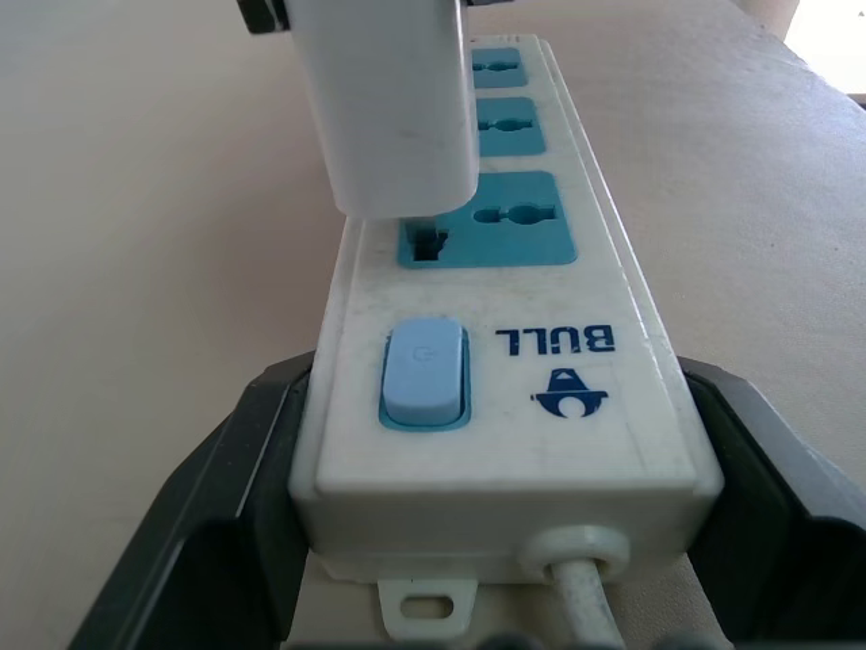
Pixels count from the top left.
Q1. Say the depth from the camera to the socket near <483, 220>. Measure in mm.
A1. 109 millimeters.

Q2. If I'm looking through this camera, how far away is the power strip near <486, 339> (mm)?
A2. 83 millimeters.

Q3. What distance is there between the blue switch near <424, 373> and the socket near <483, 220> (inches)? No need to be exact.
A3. 2 inches.

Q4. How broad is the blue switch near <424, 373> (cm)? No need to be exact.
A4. 1 centimeter.

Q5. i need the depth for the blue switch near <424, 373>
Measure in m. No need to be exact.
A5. 0.07 meters.

